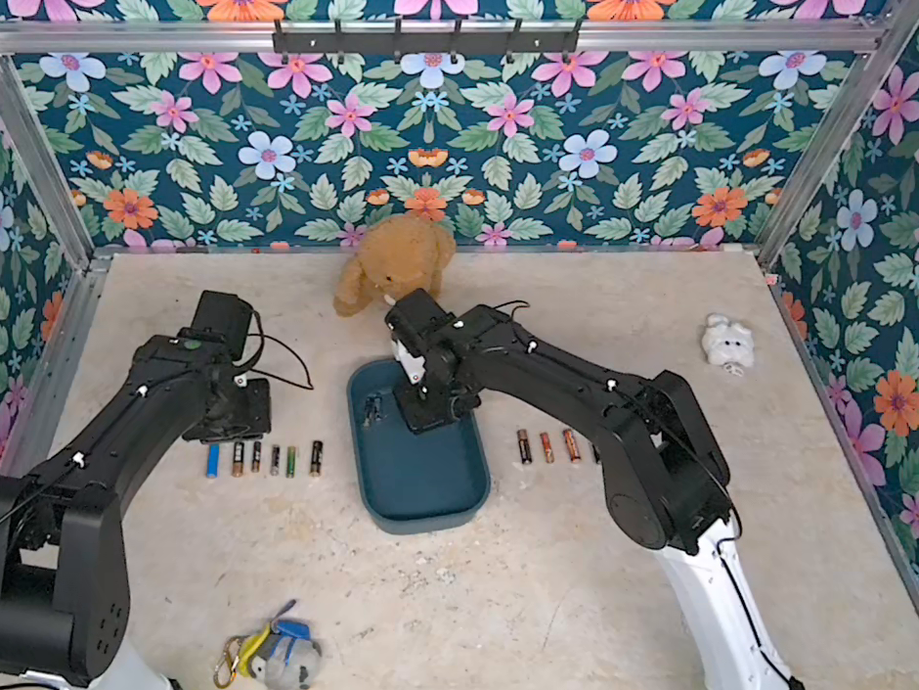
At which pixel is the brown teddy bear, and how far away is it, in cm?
(393, 252), 98.2 cm
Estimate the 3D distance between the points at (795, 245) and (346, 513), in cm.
86.9
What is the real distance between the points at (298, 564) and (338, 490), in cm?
10.7
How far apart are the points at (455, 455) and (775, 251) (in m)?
0.70
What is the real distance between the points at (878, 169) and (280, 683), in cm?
102.7
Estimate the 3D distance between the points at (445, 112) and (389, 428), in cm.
47.1
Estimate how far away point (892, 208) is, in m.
0.97
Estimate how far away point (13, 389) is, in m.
1.08
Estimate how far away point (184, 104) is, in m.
1.05
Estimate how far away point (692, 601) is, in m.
0.63
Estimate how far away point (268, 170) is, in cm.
114.5
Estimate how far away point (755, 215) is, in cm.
121.9
